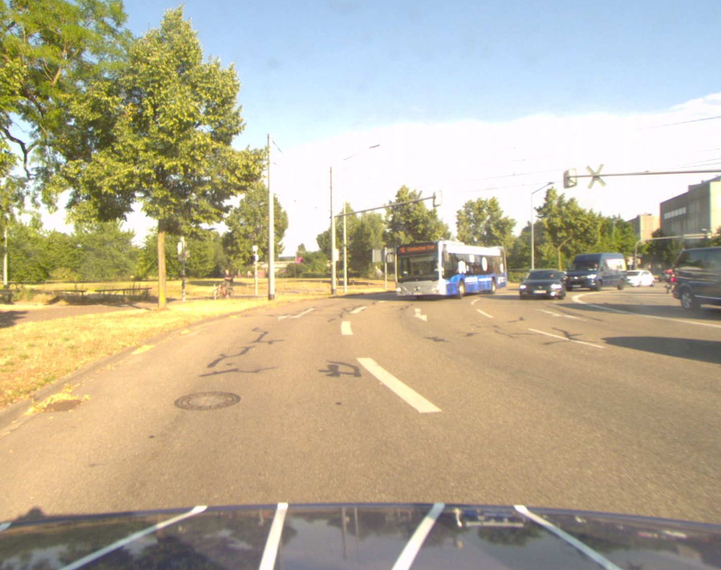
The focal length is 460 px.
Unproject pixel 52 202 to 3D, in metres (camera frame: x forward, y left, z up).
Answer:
(16.46, 12.25, 3.26)

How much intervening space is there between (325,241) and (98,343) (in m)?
41.1

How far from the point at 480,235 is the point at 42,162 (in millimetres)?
40383

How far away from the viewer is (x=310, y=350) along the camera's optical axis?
385 inches

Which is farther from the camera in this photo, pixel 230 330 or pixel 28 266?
pixel 28 266

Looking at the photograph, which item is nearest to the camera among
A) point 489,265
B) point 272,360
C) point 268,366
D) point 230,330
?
point 268,366

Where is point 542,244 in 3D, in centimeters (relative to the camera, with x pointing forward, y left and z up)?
(5339, -1868, 446)

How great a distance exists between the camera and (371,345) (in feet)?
34.6

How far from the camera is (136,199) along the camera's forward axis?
15.0 metres

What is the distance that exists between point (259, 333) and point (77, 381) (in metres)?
6.18

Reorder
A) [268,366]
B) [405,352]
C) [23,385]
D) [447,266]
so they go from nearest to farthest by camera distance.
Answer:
1. [23,385]
2. [268,366]
3. [405,352]
4. [447,266]

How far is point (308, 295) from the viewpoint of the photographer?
33043 mm

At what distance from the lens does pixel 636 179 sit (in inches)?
957

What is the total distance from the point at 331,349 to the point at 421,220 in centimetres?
3196

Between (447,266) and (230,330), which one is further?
(447,266)

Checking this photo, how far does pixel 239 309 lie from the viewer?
18.2 metres

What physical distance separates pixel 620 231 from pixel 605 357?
72.7 m

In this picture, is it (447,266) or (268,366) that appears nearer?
(268,366)

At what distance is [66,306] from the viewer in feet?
66.8

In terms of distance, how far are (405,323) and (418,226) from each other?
27.3 metres

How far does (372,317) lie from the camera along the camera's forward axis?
666 inches

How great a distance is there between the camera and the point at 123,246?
5680 centimetres

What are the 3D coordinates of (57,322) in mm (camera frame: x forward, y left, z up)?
(13538, 9813, -1225)
